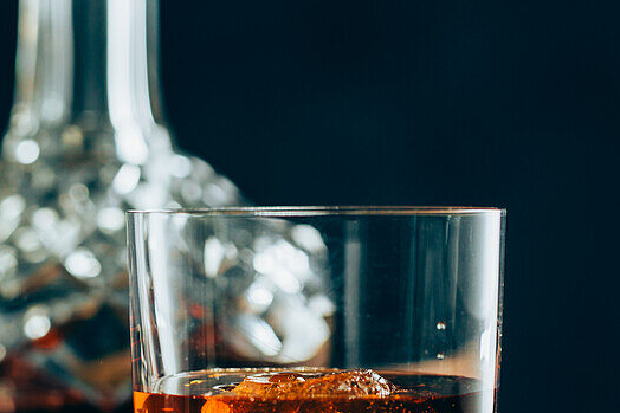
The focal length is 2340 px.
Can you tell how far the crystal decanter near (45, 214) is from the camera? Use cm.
I'd estimate 71.5 centimetres.

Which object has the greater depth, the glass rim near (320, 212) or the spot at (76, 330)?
That would be the spot at (76, 330).

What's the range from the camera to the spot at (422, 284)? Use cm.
51.5 centimetres.

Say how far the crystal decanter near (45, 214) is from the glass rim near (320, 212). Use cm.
It comes to 21.4 centimetres.

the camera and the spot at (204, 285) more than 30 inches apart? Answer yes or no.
No.

